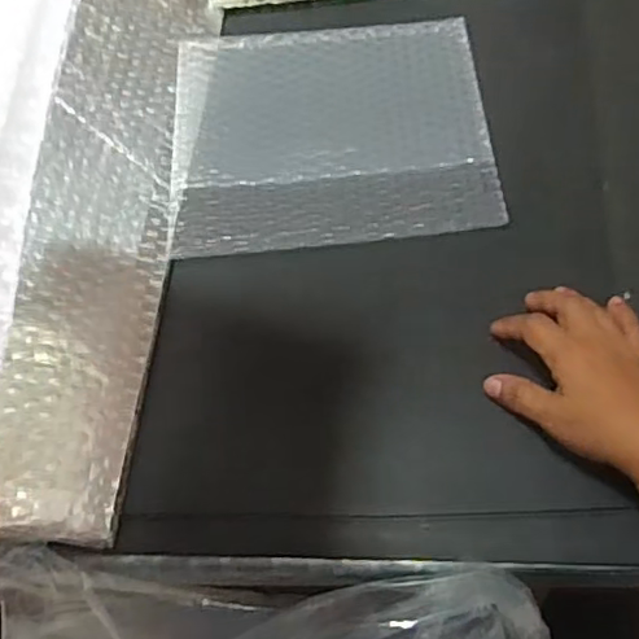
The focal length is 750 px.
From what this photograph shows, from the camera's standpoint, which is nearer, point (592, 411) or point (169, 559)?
point (592, 411)

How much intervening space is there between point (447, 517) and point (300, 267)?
0.209m

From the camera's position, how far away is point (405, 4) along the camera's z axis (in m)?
0.686

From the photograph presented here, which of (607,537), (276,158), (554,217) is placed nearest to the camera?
(607,537)

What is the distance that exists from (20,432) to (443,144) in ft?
1.220

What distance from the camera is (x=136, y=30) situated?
2.246ft

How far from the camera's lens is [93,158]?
60.2 cm

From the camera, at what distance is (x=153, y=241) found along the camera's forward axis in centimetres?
57.2

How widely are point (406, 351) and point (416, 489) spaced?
0.321 feet

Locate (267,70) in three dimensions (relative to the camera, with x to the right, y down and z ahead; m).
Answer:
(-0.044, -0.215, 0.664)

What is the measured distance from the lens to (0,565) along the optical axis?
45.2 centimetres

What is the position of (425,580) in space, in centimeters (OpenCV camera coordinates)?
(6.0, 14.7, 41.5)

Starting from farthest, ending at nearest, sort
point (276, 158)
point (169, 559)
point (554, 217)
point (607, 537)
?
point (276, 158)
point (554, 217)
point (169, 559)
point (607, 537)

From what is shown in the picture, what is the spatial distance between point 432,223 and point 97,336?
24.9cm

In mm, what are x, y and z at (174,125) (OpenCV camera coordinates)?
(-118, -159, 635)

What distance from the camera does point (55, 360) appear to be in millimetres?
504

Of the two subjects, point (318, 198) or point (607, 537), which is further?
point (318, 198)

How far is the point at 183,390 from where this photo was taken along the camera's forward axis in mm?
514

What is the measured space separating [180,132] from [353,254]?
192 millimetres

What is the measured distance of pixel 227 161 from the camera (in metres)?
0.609

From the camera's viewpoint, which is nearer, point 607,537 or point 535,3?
point 607,537

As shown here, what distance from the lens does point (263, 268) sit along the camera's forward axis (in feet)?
1.811

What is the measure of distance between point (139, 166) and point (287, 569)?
1.100ft
